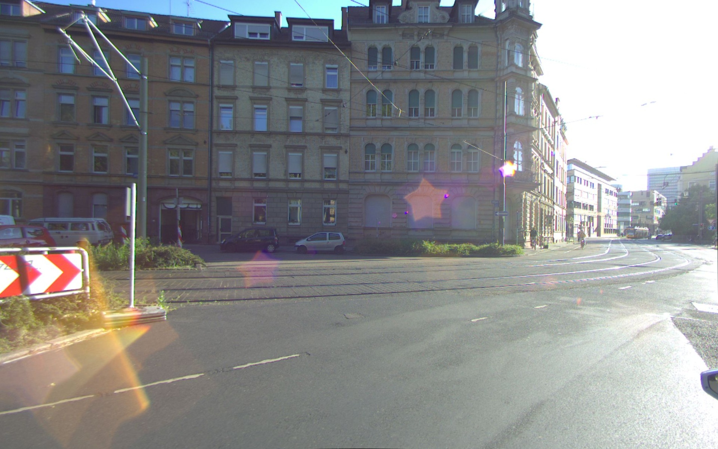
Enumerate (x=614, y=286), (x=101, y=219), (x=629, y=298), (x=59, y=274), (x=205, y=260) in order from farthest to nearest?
(x=101, y=219) > (x=205, y=260) > (x=614, y=286) > (x=629, y=298) > (x=59, y=274)

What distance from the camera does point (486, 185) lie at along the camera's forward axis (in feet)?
95.8

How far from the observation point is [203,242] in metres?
25.2

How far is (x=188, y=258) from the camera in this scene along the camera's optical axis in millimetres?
13196

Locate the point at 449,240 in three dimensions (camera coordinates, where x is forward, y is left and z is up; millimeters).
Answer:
(24842, -5911, -827)

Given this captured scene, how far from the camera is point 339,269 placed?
11677mm

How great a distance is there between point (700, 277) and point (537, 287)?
7.24 meters

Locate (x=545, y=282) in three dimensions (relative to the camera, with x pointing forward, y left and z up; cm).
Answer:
(979, -489, -142)

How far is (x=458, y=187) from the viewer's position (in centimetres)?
2929

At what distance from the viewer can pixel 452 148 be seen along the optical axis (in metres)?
29.9

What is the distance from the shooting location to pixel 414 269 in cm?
1219

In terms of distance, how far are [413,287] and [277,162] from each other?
23.3m

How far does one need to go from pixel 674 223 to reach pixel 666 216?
2.09m

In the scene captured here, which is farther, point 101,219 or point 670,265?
point 101,219

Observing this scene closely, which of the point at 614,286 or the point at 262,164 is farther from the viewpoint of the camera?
the point at 262,164

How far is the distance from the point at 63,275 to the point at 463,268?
11.0 metres

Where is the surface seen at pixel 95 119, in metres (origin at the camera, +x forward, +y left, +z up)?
(27.65, 19.97, 7.76)

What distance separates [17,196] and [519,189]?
3890 centimetres

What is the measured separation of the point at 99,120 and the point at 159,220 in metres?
8.29

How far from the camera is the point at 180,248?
13.4 metres

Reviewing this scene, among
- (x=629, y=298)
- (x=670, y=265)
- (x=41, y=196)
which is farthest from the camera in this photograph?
(x=41, y=196)

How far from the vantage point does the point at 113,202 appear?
28.0 metres

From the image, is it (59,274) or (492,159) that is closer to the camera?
(59,274)
